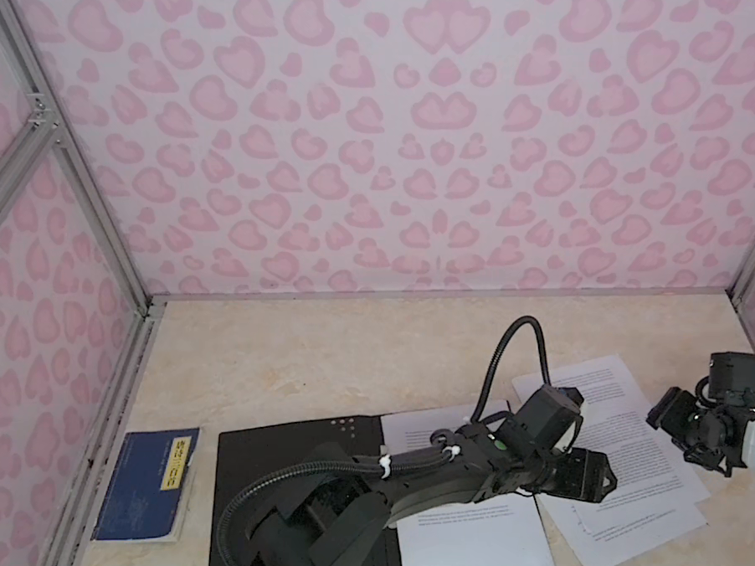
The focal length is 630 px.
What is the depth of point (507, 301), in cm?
122.6
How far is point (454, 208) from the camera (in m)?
1.120
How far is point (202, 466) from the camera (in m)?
0.999
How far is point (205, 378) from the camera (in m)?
1.119
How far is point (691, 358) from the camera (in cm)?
113.8
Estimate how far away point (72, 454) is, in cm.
105.4
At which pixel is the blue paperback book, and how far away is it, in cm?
(146, 489), 95.6 cm
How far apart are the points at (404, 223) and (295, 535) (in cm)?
71.9
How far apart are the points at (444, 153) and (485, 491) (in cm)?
59.9
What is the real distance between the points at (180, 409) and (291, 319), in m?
0.269
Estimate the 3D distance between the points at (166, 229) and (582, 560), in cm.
90.5
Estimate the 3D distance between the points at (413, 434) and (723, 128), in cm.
69.7
